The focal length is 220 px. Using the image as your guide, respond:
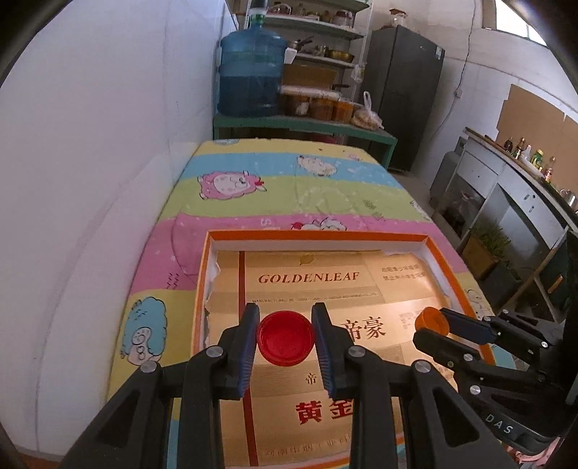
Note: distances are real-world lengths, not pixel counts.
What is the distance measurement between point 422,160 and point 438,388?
2.47 metres

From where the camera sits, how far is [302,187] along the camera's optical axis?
38.7 cm

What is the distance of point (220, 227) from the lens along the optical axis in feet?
0.94

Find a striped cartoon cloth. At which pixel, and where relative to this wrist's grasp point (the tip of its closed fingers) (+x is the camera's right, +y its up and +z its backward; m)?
[289,180], offset (0.006, 0.167, -0.268)

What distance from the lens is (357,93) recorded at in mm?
1530

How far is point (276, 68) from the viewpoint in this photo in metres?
0.65

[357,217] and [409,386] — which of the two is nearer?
[409,386]

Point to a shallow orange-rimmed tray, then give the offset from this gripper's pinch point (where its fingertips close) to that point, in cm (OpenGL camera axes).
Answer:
(311, 236), offset (2.9, 5.2, -12.4)

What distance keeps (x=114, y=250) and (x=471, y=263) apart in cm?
153.0

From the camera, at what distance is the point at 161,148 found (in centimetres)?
29.5

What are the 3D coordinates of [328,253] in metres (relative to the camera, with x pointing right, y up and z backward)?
(0.052, -0.002, -0.270)

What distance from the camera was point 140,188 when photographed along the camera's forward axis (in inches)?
9.46

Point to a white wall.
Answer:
[108, 144]

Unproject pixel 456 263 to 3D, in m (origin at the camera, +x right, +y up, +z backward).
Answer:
(0.290, -0.020, -0.296)

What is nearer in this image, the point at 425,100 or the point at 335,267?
the point at 335,267

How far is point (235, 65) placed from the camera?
0.61 m

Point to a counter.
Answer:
[524,180]

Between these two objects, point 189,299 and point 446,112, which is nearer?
point 189,299

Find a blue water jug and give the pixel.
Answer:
[251,72]

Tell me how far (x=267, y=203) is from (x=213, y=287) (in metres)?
0.17

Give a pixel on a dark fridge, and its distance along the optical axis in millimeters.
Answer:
(405, 90), 1330 millimeters

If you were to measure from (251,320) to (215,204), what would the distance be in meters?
0.27

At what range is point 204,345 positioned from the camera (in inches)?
6.51
